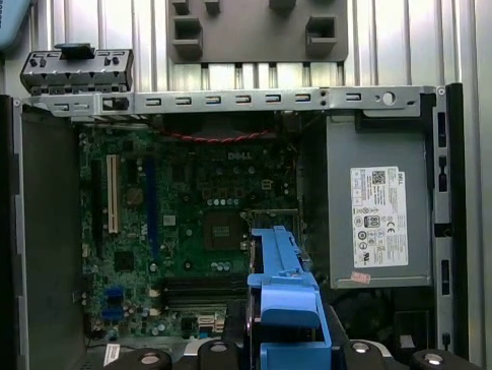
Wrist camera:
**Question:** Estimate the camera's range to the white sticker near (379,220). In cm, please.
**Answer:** 31.2 cm

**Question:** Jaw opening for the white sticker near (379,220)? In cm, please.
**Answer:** 4.2 cm

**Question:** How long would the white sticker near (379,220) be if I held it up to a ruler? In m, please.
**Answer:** 0.077 m

